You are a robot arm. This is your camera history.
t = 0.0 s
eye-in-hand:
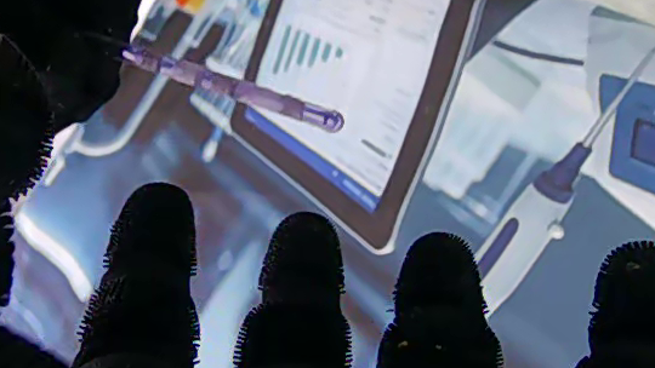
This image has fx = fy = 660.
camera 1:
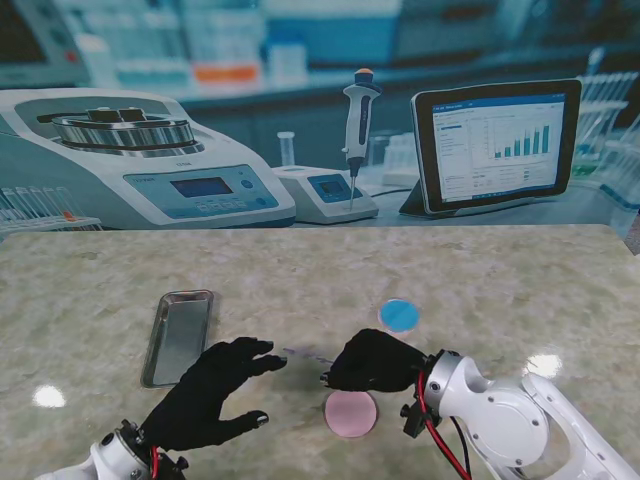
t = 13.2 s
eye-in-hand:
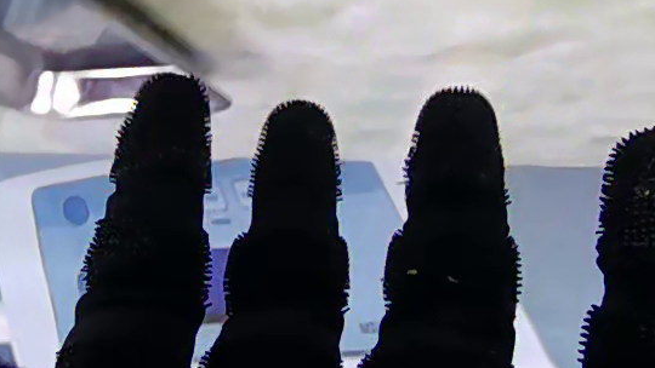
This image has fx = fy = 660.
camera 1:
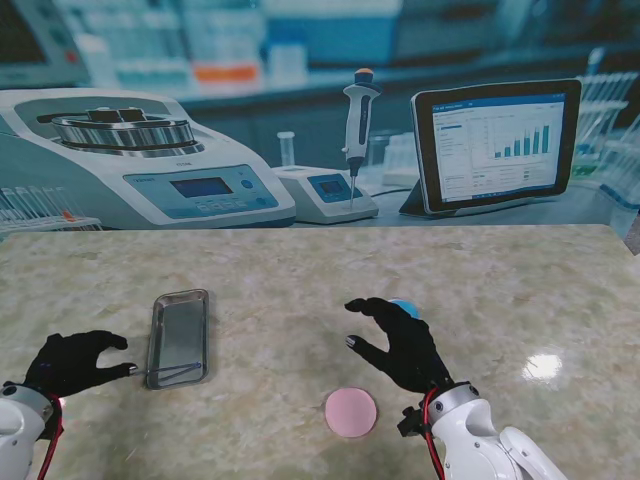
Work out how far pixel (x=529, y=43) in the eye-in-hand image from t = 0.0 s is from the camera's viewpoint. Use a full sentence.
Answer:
Pixel (x=529, y=43) in the eye-in-hand image from t = 0.0 s is at a depth of 76.7 centimetres.
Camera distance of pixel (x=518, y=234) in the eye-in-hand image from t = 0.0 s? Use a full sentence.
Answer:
Along the camera's viewing axis, pixel (x=518, y=234) in the eye-in-hand image from t = 0.0 s is 71.5 centimetres out.
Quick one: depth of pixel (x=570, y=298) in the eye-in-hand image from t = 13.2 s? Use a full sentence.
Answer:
From where the picture was taken, pixel (x=570, y=298) in the eye-in-hand image from t = 13.2 s is about 57.4 centimetres away.
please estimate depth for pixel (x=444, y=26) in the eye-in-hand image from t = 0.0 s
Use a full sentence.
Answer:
The range from the camera to pixel (x=444, y=26) in the eye-in-hand image from t = 0.0 s is 84.3 centimetres.
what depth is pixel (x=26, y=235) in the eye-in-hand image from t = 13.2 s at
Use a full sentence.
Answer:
Pixel (x=26, y=235) in the eye-in-hand image from t = 13.2 s is at a depth of 60.5 centimetres.
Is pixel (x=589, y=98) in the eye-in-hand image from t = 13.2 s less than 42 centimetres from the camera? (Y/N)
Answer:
Y
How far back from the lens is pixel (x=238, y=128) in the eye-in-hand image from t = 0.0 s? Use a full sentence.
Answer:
The range from the camera to pixel (x=238, y=128) in the eye-in-hand image from t = 0.0 s is 102.3 centimetres.
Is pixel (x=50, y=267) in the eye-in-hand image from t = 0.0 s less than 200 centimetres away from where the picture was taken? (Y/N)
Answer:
Y
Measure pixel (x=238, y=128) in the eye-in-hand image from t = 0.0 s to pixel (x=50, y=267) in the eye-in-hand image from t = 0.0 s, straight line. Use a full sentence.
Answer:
A string stretched from pixel (x=238, y=128) in the eye-in-hand image from t = 0.0 s to pixel (x=50, y=267) in the eye-in-hand image from t = 0.0 s would measure 48.2 centimetres.
